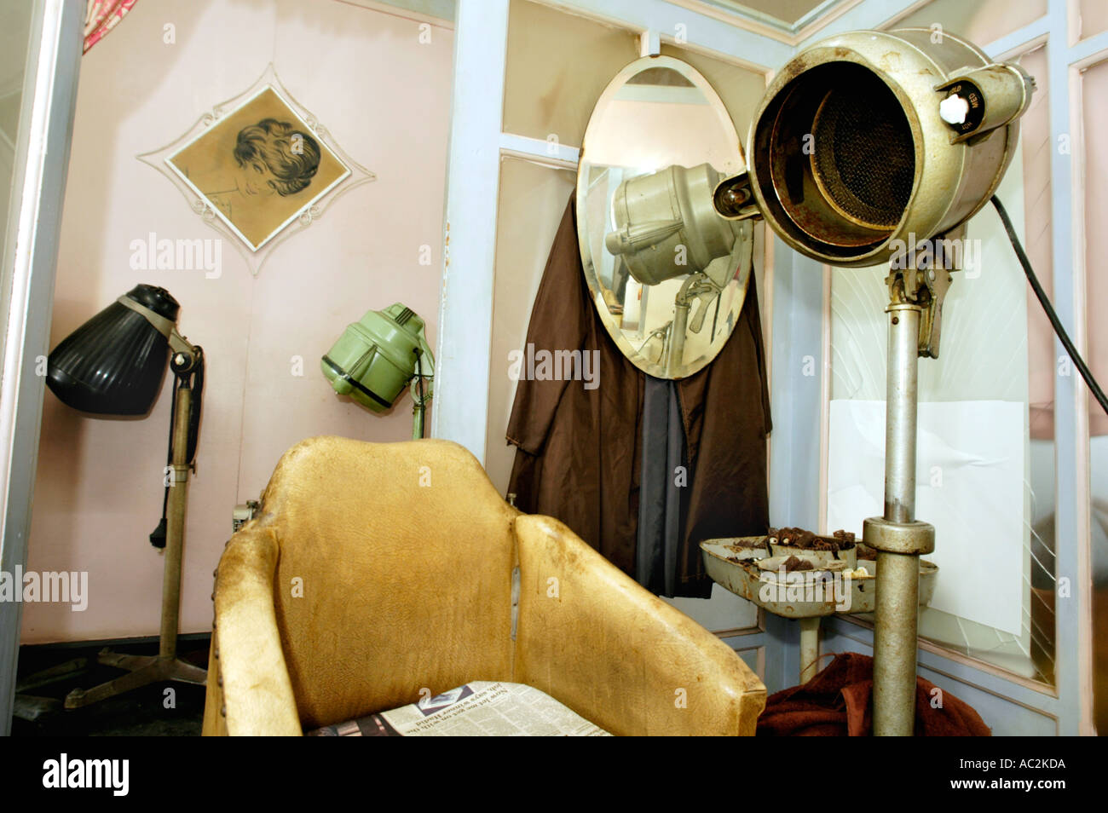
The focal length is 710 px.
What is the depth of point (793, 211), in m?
1.059
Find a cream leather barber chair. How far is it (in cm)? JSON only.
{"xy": [443, 606], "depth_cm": 96.5}
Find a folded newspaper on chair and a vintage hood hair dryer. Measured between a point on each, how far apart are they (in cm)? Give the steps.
Folded newspaper on chair: at (472, 716), depth ≈ 88.5 cm
Vintage hood hair dryer: at (862, 206), depth ≈ 101.1 cm
Offset across the image ≈ 85.6 cm
Depth offset = 101.1 − 88.5 = 12.6 cm
Distance = √(offset across the image² + depth offset²) = √(85.6² + 12.6²) = 86.5 cm
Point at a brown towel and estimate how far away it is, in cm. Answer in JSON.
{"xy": [856, 706], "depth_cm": 109.9}
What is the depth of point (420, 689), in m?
0.940
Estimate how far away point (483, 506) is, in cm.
101.5
